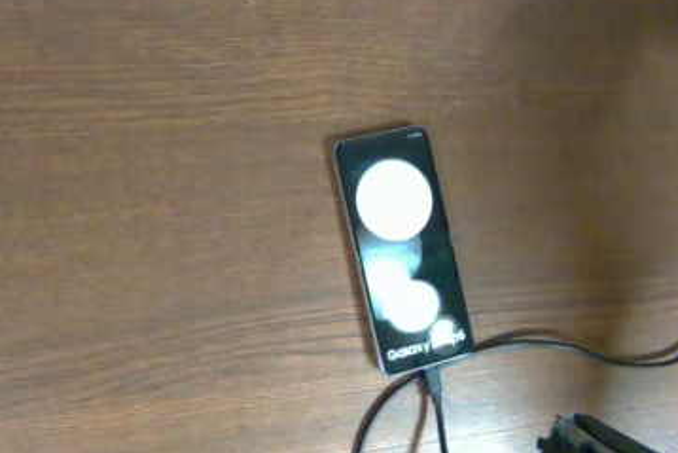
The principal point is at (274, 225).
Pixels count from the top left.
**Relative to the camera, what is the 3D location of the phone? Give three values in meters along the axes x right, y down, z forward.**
[0.076, -0.045, 0.428]

